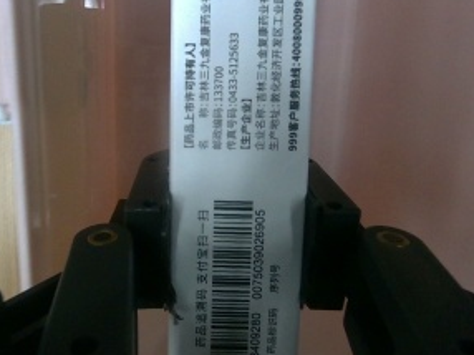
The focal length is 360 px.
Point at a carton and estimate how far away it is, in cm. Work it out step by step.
Position in the image: (241, 90)
Edges: (170, 163), (308, 165)
Apparent size = √((308 − 170)² + (165 − 163)²) = 138 px
True size ≈ 3.2 cm
Depth = focal length × true size / apparent size = 360 × 3.2 / 138 = 8.3 cm
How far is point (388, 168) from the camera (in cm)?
22.8
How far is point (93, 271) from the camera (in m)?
0.064
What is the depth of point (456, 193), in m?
0.232
